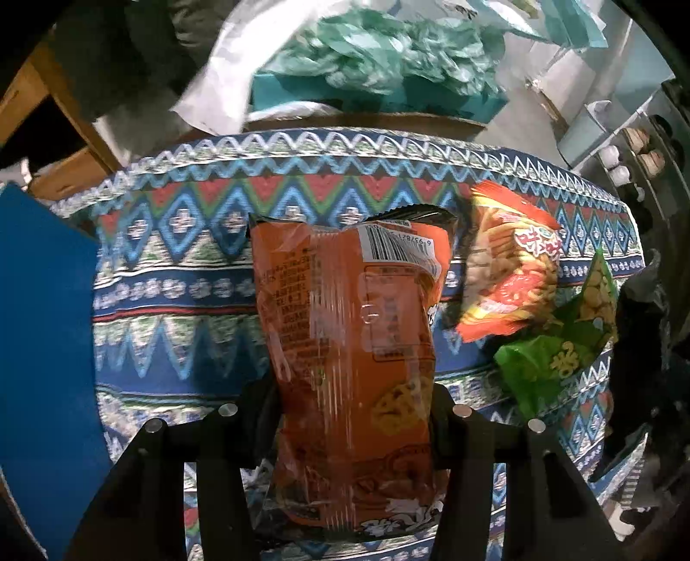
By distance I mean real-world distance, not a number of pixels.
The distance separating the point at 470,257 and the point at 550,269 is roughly 2.2 in.
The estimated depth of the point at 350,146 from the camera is 6.3 in.
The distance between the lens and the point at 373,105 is 10.1 in.
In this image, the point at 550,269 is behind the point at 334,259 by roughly 1.7 in.
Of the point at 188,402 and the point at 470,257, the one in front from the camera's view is the point at 188,402.
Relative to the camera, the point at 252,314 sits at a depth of 5.6 in.
